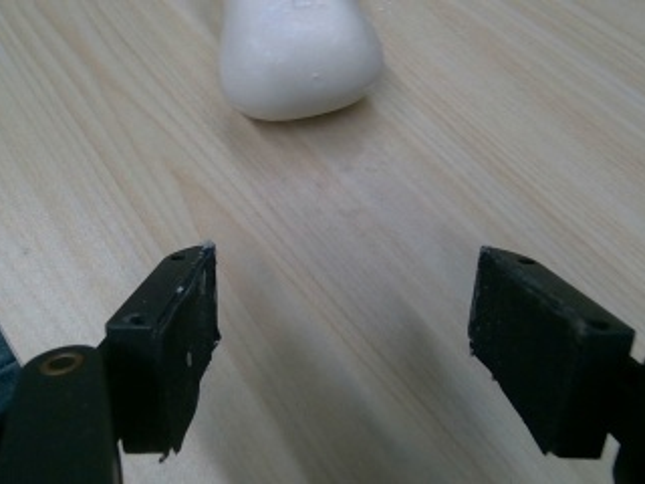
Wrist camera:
**Question:** What's the depth of point (585, 240) in this frame?
**Answer:** about 14.2 centimeters

**Question:** Point (363, 87) is how far from point (289, 357)?
**Answer:** about 8.5 centimeters

**Question:** In the actual world, point (33, 65) is how far from point (337, 317)?
**Answer:** about 14.4 centimeters

**Question:** Which one's nearer, point (33, 65) or point (289, 357)?
**Answer:** point (289, 357)

**Question:** Report the depth value at point (466, 170).
**Answer:** about 14.8 centimeters

**Question:** How far is point (337, 317) from me, looking through this camera?
**Answer:** about 13.0 centimeters

